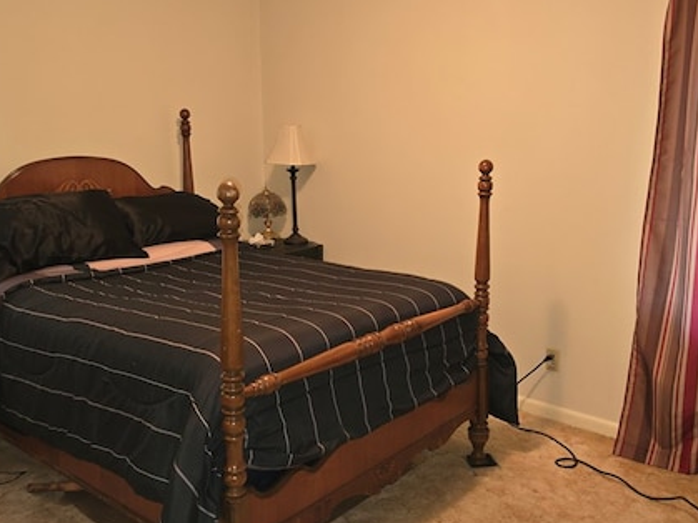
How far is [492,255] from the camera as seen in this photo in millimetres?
3739

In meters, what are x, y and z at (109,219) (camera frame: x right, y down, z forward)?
(-1.14, -0.20, 3.48)

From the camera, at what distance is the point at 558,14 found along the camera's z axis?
3.33 metres

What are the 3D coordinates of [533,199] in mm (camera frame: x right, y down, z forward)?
(904, -304, 3526)

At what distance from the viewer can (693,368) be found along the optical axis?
2.99 m

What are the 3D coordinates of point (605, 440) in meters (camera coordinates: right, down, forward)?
(1.20, 0.84, 3.35)

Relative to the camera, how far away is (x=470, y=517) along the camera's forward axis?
2707 mm

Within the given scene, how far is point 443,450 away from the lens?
3.25 metres

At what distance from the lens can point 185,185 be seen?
4.29 m

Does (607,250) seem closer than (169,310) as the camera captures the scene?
No

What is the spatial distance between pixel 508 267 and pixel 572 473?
1.09m

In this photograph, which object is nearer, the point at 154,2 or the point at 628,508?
the point at 628,508

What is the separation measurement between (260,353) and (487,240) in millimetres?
1246

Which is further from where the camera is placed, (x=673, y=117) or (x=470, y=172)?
(x=470, y=172)

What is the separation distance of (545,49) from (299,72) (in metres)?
1.66

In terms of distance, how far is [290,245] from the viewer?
4.39 metres

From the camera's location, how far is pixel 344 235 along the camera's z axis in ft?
14.6

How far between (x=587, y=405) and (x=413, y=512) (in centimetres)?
121

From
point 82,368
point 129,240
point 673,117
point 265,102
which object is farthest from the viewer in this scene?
point 265,102

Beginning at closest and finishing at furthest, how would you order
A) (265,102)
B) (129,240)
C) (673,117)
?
(673,117), (129,240), (265,102)

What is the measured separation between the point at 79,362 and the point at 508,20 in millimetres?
2486

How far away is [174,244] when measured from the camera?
3718 millimetres

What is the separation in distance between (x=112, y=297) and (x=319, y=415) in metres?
1.07
